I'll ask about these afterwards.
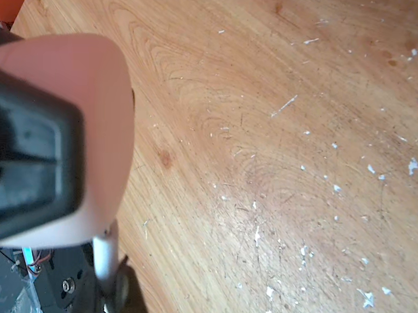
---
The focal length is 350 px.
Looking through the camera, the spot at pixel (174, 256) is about 30.0 cm away.
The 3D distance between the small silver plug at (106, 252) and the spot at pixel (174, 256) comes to 21.1 cm.
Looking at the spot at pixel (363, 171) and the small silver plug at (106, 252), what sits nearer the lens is the small silver plug at (106, 252).
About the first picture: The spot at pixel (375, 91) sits 23.1 cm from the camera.
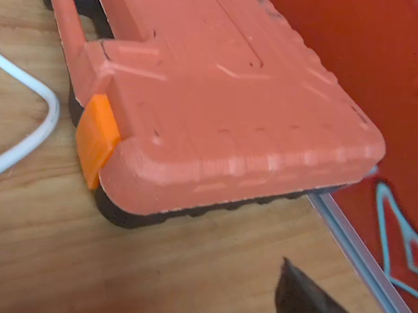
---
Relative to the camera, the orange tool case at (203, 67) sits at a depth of 20.8 cm.
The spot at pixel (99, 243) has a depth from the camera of 18.0 cm.
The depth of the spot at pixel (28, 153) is 17.7 cm.
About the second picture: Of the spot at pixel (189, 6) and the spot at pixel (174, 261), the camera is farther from the spot at pixel (189, 6).
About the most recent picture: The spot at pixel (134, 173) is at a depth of 15.3 cm.
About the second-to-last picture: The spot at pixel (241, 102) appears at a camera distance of 27.1 cm.
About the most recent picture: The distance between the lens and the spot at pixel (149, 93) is 17.5 cm.
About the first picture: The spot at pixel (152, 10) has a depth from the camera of 31.6 cm.
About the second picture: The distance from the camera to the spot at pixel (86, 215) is 18.3 cm.
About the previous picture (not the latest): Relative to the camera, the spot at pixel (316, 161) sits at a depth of 24.7 cm.
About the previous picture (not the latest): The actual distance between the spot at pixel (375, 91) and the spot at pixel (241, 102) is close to 8.0 cm.
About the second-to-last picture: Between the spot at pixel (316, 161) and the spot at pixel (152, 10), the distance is 18.8 cm.
